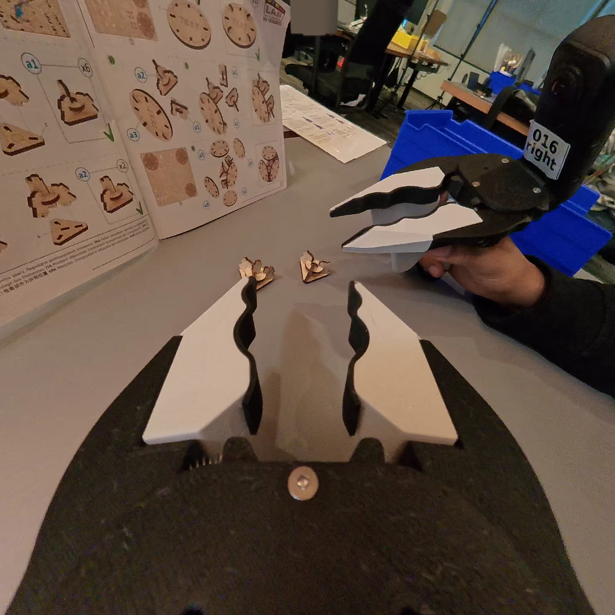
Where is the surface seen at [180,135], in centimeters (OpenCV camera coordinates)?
(-9.9, -13.4, 20.1)

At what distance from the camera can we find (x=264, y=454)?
14.9 cm

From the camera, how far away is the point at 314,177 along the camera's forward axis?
37.3 centimetres

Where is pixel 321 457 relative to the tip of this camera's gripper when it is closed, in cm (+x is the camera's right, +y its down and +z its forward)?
(0.9, 10.6, 0.5)

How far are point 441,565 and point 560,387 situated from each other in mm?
326

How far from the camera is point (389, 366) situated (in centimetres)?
8.1

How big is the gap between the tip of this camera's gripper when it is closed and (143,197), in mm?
148

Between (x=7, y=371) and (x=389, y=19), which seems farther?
(x=389, y=19)

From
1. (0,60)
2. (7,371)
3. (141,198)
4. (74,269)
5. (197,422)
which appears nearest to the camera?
(197,422)

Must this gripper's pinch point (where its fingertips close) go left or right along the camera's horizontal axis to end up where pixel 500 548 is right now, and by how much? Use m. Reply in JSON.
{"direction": "right", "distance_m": 0.032}

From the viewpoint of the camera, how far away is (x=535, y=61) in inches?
166.07

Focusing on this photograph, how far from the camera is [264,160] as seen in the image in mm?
287

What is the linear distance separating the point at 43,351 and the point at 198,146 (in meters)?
0.184

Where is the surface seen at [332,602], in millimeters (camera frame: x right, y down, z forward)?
(4, 43, 37)

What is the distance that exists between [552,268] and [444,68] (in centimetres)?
583.5

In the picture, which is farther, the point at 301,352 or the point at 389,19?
the point at 389,19

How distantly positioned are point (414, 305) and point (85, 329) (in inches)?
10.74

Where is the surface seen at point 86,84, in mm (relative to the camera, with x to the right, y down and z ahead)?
(-125, -126, 146)

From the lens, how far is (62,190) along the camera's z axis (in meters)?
0.149

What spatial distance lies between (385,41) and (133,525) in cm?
257.1

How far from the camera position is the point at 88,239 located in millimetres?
167

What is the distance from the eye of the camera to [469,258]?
9.02 inches

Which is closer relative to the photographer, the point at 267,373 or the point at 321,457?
the point at 321,457

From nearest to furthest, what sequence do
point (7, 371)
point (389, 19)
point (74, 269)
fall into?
1. point (7, 371)
2. point (74, 269)
3. point (389, 19)

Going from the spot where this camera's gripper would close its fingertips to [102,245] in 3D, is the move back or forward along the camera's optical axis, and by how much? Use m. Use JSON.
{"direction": "forward", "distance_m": 0.023}

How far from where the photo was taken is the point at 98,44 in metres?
0.146

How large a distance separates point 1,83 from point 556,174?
32.7cm
